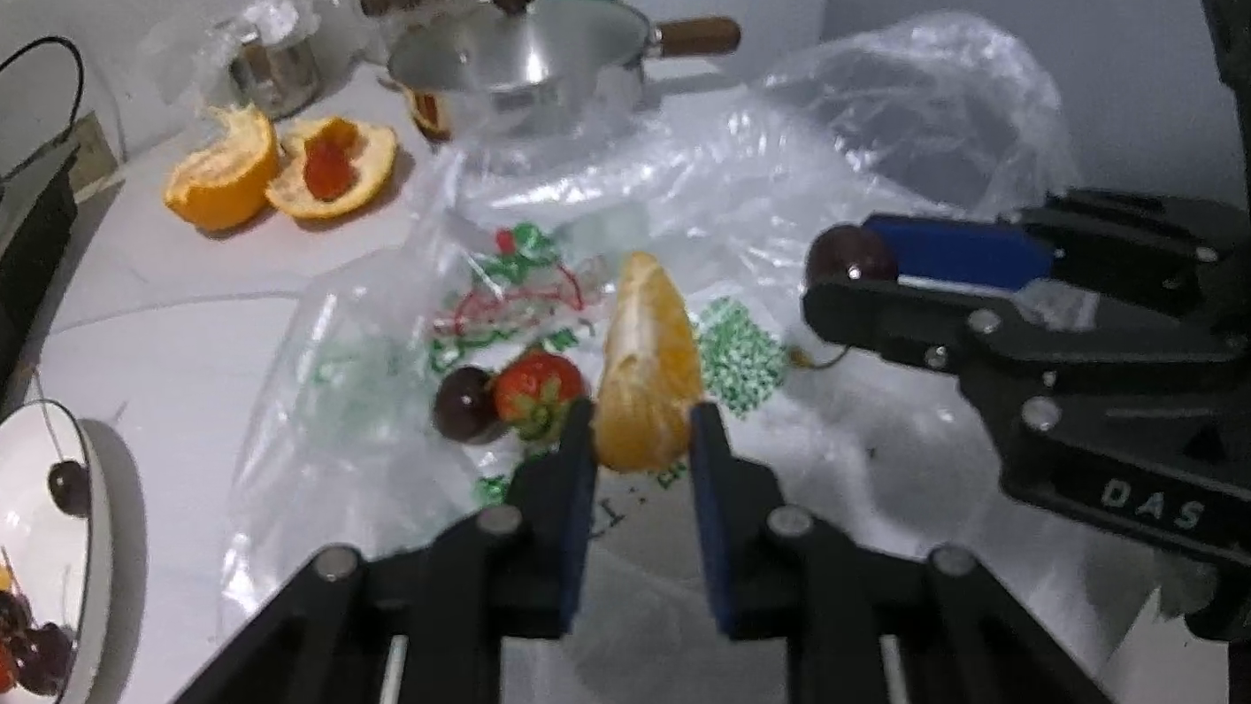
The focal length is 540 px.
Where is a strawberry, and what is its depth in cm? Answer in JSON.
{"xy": [533, 393], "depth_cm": 17.7}
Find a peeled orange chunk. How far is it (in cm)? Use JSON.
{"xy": [651, 385], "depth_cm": 11.8}
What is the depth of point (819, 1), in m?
0.700
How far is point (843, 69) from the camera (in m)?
0.183
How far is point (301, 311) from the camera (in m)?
0.156
